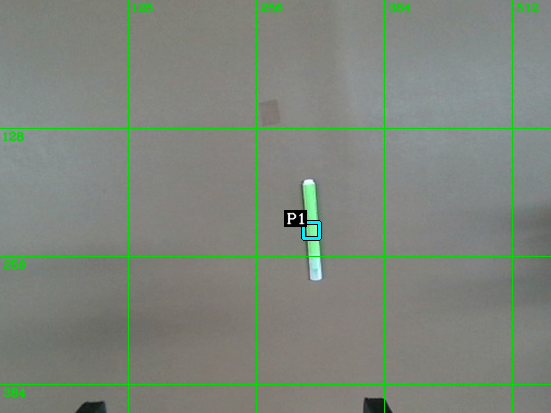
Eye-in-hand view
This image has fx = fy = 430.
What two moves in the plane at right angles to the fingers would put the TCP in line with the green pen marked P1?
right by 7.1 cm and up by 4.4 cm
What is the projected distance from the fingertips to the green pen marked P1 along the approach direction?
40.9 cm
